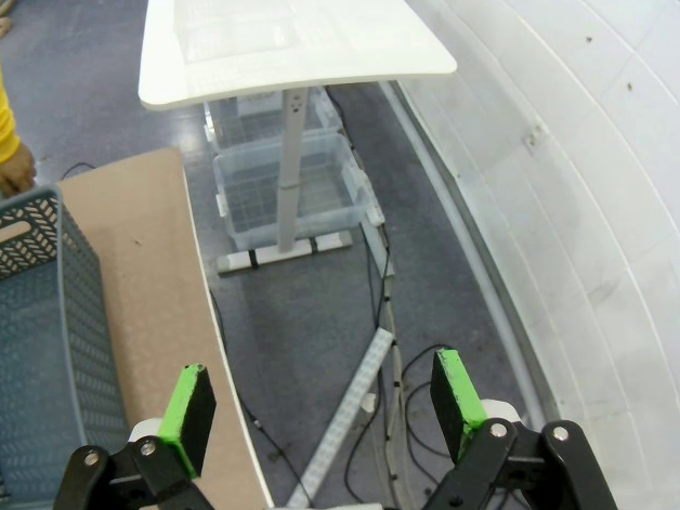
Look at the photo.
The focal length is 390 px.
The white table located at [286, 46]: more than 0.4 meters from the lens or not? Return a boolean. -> True
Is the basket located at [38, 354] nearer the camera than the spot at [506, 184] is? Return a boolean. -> True
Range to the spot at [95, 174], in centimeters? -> 46.9 centimeters
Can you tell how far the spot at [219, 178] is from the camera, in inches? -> 54.5 inches
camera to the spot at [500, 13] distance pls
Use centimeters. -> 103.7 centimeters
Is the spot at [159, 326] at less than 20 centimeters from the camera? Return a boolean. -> False
